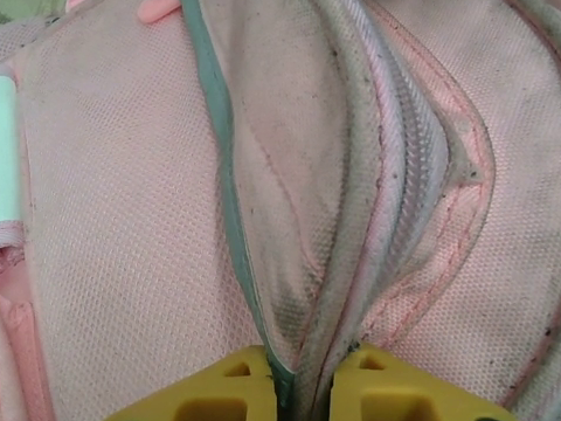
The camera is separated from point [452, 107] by 0.105 m.
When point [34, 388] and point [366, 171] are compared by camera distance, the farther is point [34, 388].
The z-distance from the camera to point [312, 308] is 0.081 m.
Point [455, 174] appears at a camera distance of 0.097 m.
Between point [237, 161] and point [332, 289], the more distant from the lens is point [237, 161].
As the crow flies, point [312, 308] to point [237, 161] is 0.048 m.
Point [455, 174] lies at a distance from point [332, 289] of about 0.041 m.
